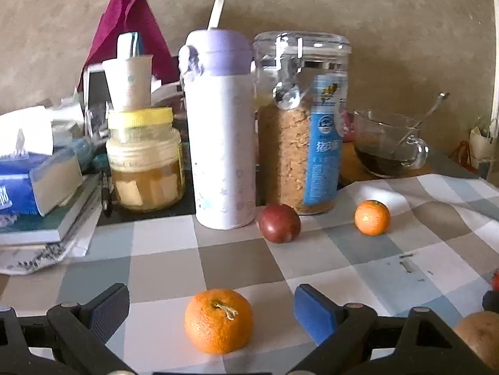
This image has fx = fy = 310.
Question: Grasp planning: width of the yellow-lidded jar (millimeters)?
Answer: 81 mm

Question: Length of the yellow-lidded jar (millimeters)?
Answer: 113 mm

